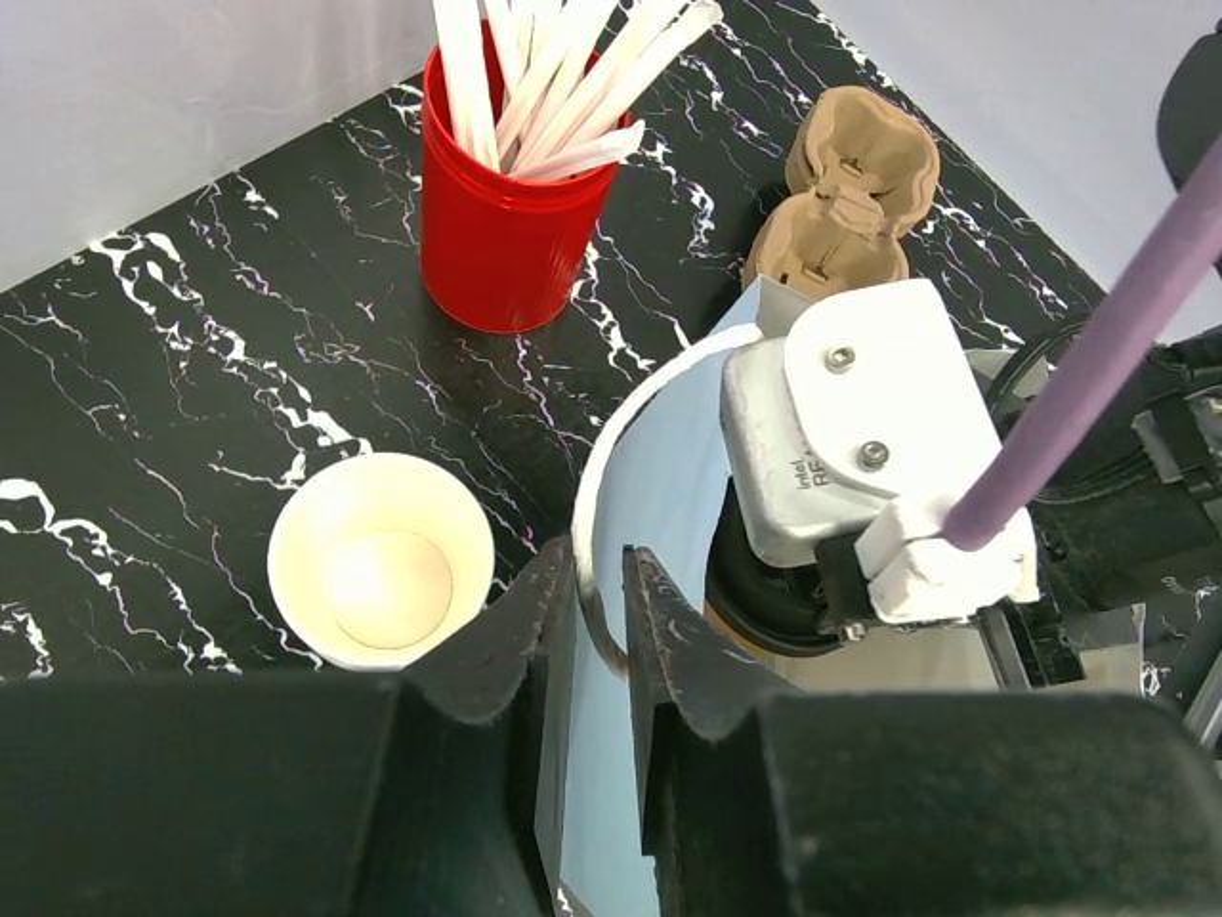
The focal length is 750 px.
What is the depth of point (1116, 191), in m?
0.641
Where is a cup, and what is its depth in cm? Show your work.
Position in the image: (503, 247)
Opposite edges: (422, 177), (589, 240)
Size in the image = √((589 − 422)² + (240 − 177)²) = 178 px
Actual size ≈ 9.7 cm
Distance from the camera = focal length × actual size / size in the image = 750 × 9.7 / 178 = 40.9 cm
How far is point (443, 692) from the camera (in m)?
0.075
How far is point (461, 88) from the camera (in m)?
0.382
